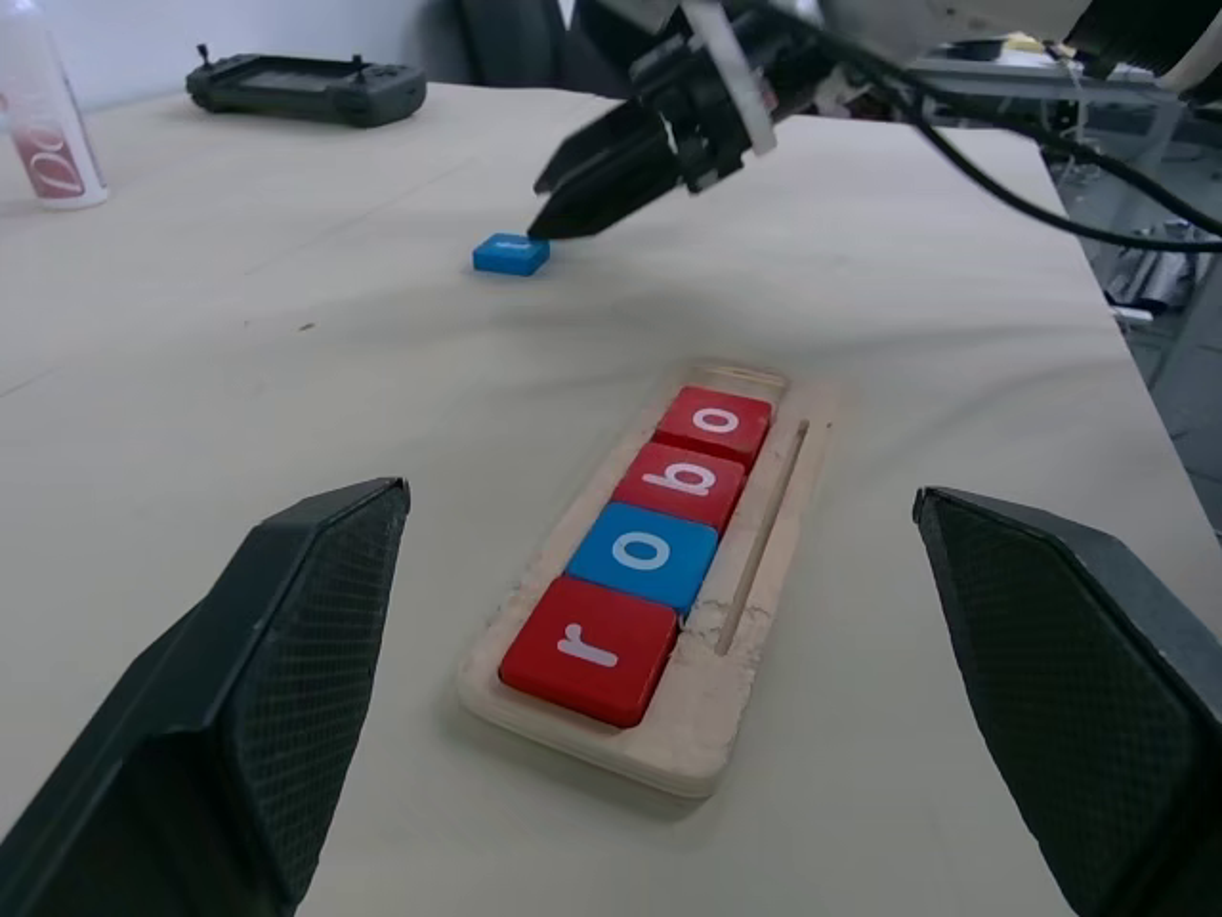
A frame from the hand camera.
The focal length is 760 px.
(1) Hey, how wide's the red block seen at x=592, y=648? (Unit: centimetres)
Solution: 3.4 centimetres
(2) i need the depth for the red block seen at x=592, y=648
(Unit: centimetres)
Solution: 17.5 centimetres
